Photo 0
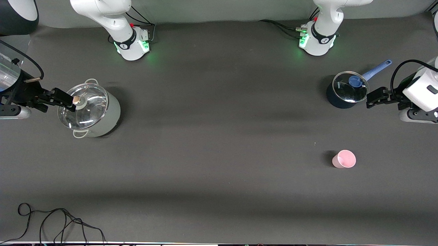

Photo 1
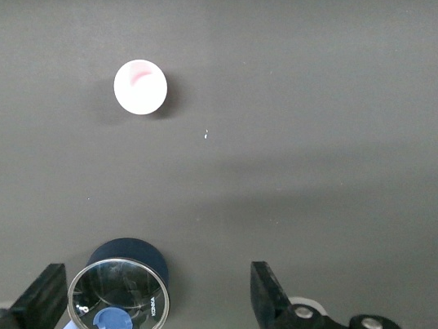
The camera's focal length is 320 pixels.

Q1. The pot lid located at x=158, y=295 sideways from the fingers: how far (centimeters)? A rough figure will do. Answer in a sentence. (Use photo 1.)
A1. I'd say 3 cm to the left.

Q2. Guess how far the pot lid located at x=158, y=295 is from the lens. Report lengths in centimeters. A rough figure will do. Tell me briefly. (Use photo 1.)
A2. Around 54 cm.

